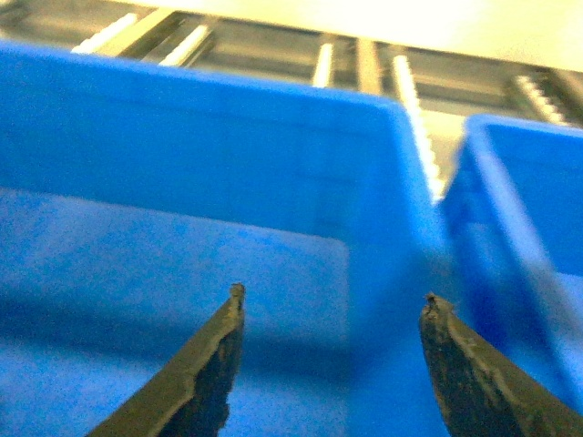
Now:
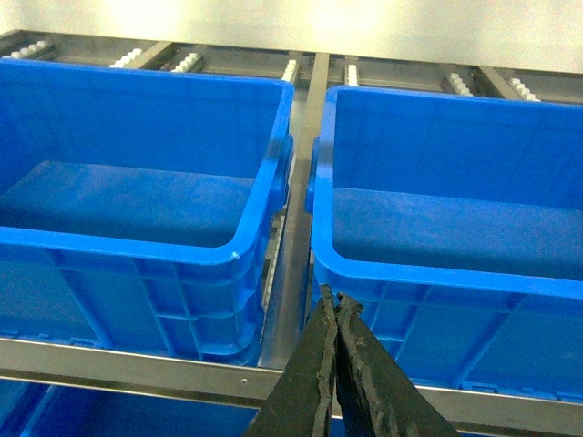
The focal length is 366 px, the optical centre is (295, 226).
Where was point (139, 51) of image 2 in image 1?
[134, 18]
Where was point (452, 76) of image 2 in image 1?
[519, 79]
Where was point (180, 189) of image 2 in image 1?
[198, 249]
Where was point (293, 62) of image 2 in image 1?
[328, 47]
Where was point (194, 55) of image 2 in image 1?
[203, 29]
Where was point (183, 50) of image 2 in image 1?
[189, 21]
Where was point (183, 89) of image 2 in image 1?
[216, 101]
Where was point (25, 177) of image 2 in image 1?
out of view
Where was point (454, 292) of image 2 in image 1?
out of view
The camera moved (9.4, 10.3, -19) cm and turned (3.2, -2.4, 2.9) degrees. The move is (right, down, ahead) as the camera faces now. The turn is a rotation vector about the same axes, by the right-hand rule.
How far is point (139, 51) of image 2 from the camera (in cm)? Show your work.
In image 1: (134, 18)
Lens distortion: small
Without the rotation = (134, 18) rotated by (-3.2, 2.4, -2.9) degrees = (147, 55)
Parallax in x = 147 − 139 = 8 px, too small to triangulate
Depth by eye ≈ 104.2 cm
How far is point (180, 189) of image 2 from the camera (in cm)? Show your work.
In image 1: (198, 249)
Lens distortion: small
Without the rotation = (198, 249) rotated by (-3.2, 2.4, -2.9) degrees = (216, 274)
Parallax in y = 274 − 189 = 85 px
Pixels from centre = 274 − 226 = 48 px
Depth = (focal length × move down − pixels from centre × move ahead) / parallax = (366 × 10.3 − 48 × (-19)) / 85 = (3769.8 − (-912)) / 85 = 4681.8 / 85 = 55.1 cm
